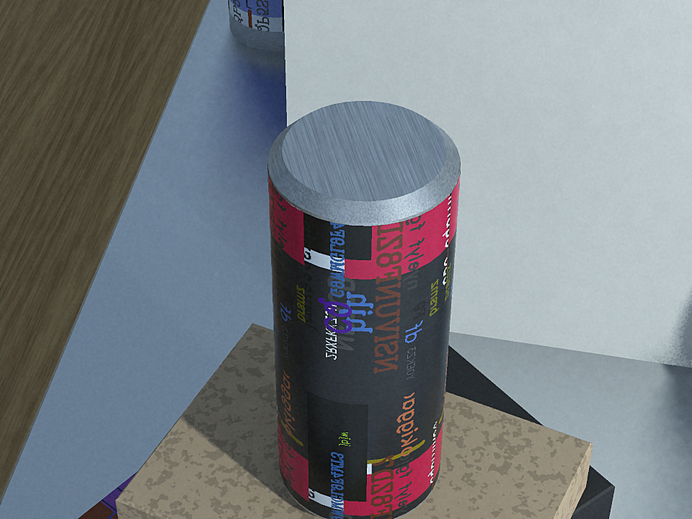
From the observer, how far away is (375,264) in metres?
0.405

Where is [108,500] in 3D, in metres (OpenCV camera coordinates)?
(-0.088, 0.089, 0.557)

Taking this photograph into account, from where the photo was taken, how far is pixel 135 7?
2564 mm

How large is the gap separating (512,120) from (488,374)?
143 mm

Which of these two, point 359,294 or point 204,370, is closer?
point 359,294

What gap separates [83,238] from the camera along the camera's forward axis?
2118 millimetres

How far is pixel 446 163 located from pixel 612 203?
0.318 metres

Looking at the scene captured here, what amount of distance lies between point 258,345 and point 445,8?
19.6 centimetres

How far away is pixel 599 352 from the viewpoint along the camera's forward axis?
2.541ft

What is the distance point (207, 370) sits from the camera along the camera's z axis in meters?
0.766

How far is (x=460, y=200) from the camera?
728 mm

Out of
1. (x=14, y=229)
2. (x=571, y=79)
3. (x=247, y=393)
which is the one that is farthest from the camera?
(x=14, y=229)

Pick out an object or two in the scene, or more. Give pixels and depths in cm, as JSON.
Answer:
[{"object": "can", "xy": [362, 305], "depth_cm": 41.4}]

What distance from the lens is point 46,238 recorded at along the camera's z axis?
2.117 meters

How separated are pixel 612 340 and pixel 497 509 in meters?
0.294

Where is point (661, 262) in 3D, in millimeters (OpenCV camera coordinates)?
(152, 2, 727)

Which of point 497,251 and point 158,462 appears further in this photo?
point 497,251

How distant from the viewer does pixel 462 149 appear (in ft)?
2.322
